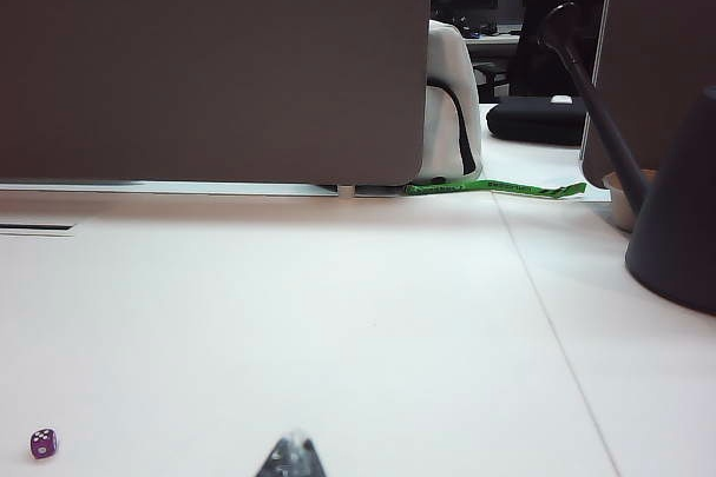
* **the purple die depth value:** 31.8 centimeters
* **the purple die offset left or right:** 17.2 centimeters left
